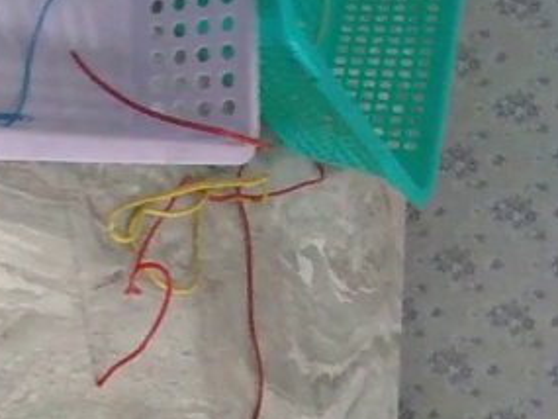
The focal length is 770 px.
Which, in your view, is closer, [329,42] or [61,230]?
[61,230]

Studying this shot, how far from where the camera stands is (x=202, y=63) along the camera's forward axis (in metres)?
0.411

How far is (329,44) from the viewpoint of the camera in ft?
2.114

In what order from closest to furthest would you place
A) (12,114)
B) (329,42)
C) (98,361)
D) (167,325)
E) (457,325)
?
(12,114) → (98,361) → (167,325) → (329,42) → (457,325)

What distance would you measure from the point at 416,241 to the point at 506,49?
23.8 cm

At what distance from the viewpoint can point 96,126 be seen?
41.3 cm

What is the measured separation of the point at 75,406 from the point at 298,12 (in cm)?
35.3

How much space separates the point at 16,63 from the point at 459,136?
62.5cm

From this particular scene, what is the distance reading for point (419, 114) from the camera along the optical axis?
60.1 cm

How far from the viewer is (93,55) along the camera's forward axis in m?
0.410

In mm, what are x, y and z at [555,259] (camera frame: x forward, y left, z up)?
(836, -293, -53)

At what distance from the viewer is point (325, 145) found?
0.547 metres

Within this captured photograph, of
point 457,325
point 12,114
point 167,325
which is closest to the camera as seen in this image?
point 12,114

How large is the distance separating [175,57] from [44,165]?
0.311 feet

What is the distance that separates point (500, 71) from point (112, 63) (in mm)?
572

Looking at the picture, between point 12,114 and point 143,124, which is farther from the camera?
point 143,124

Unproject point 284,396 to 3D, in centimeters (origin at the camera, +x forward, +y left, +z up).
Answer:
(60.6, -0.4, -14.7)

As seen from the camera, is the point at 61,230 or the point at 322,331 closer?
the point at 61,230

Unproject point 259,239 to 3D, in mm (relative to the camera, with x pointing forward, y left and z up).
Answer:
(569, 15, -22)

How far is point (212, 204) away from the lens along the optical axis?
51.6 cm

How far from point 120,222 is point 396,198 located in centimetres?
43.4

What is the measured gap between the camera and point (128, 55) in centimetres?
43.2

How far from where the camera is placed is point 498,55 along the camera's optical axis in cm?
87.8
